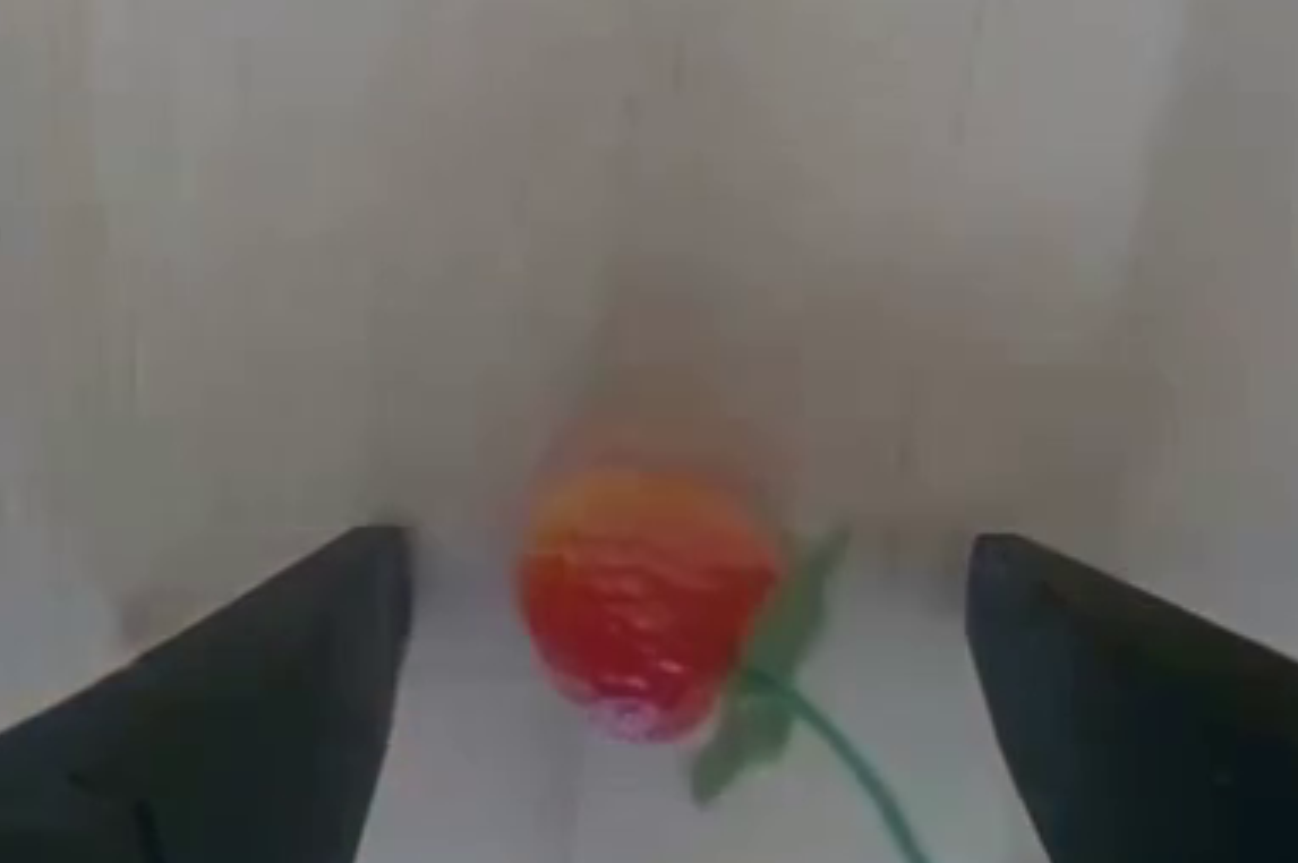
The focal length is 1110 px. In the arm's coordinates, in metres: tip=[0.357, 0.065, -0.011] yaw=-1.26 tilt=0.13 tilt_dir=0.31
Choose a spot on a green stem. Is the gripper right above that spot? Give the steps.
Green stem: pixel (898, 827)
Where the gripper would land: (690, 618)
Offset right in the image ≈ 0.023 m
Offset up in the image ≈ -0.024 m
Image right, in the arm's axes = (cos(yaw), sin(yaw)) = (cos(-1.26), sin(-1.26)) = (0.306, -0.952)
Image up, in the arm's axes = (-sin(yaw), cos(yaw)) = (0.952, 0.306)
Move = offset right * image right + offset up * image up = 0.023 * (0.306, -0.952) + (-0.024) * (0.952, 0.306) = (-0.016, -0.029) m
New position = tip + move = (0.357, 0.065) + (-0.016, -0.029) = (0.341, 0.036) m
Length of the move = sqrt((-0.016)^2 + (-0.029)^2) = 0.033 m
Lined up (within 0.02 m)? 0.033 >= 0.02, so no
